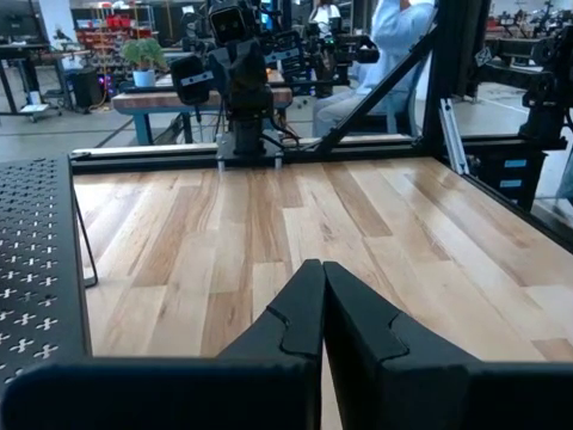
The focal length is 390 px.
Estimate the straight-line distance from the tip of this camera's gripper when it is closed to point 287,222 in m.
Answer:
0.420

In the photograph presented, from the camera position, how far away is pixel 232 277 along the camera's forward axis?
0.415m

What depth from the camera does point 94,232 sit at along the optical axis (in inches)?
20.48

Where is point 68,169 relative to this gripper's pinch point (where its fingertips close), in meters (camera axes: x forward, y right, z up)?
(0.215, -0.194, 0.059)

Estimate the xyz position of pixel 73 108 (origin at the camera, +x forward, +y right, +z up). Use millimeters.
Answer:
(5116, -2830, 1418)

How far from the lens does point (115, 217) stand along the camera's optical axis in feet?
1.845

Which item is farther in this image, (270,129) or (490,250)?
(270,129)

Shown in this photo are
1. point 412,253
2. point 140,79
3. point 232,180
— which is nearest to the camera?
point 412,253

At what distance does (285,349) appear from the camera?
6.1 centimetres

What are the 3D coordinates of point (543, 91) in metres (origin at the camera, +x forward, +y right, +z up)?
(0.741, 0.498, 0.239)

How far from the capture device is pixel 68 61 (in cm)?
472.5

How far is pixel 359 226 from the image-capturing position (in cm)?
51.5

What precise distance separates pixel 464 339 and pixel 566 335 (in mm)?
87

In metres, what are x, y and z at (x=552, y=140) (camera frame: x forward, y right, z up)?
(0.781, 0.543, 0.152)

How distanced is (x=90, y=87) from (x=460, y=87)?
5.110 m

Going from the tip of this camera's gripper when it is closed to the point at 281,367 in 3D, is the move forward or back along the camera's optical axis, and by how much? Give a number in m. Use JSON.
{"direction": "back", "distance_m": 0.074}

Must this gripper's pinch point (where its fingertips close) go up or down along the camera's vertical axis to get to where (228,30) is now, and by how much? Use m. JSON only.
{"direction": "up", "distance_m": 0.279}

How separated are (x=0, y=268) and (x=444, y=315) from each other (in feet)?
1.091

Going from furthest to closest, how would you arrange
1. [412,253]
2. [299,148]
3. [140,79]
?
[140,79] → [299,148] → [412,253]

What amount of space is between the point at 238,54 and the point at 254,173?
0.237 metres

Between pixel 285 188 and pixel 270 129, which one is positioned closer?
pixel 285 188

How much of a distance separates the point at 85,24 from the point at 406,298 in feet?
17.453

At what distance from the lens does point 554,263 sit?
0.421m

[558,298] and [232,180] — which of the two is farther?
[232,180]

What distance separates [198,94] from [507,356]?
0.496 meters

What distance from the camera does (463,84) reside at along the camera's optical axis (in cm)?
78.2

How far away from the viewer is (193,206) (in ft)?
1.937
